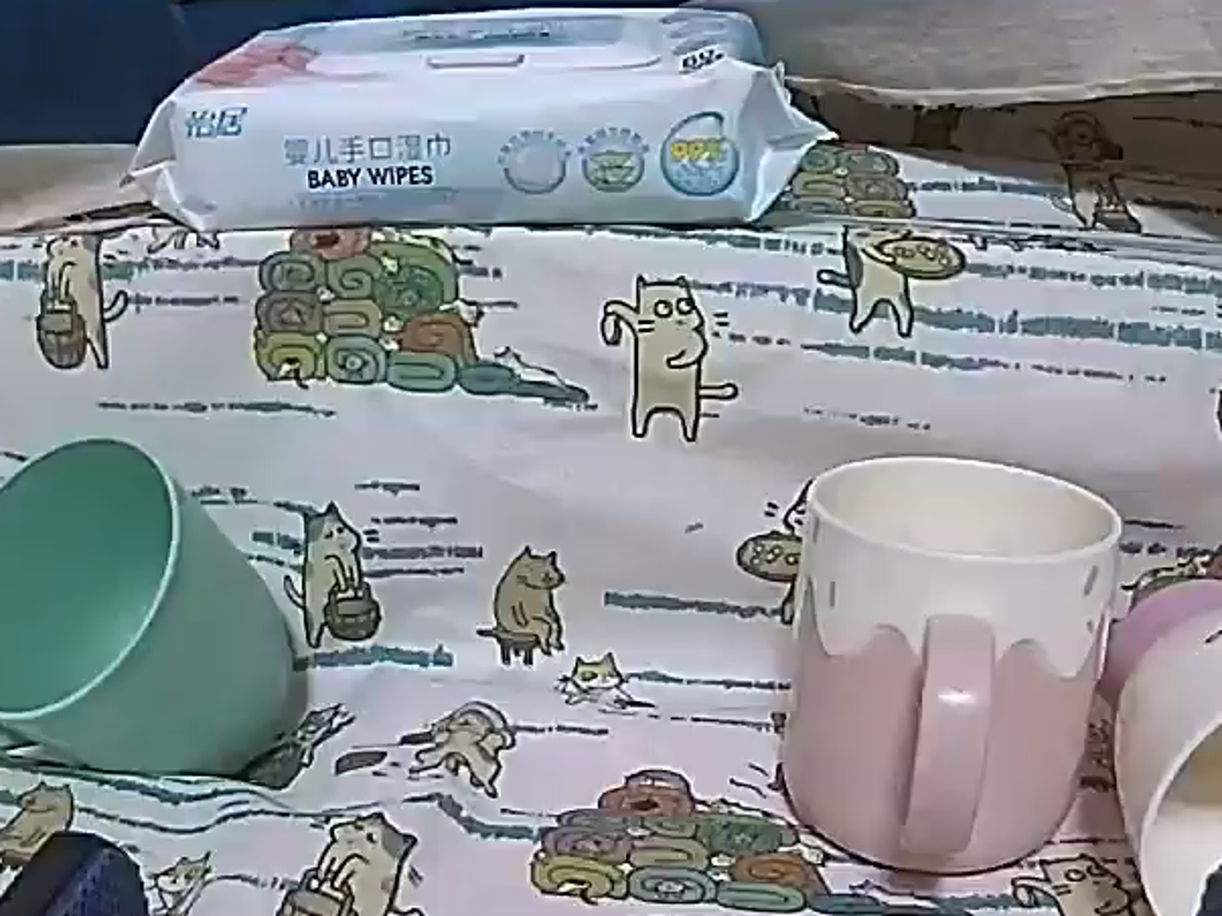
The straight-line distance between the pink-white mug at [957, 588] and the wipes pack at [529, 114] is 19.4 centimeters.
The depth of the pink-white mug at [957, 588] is 28.7 centimeters.
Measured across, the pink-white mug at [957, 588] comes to 7.9 centimeters.
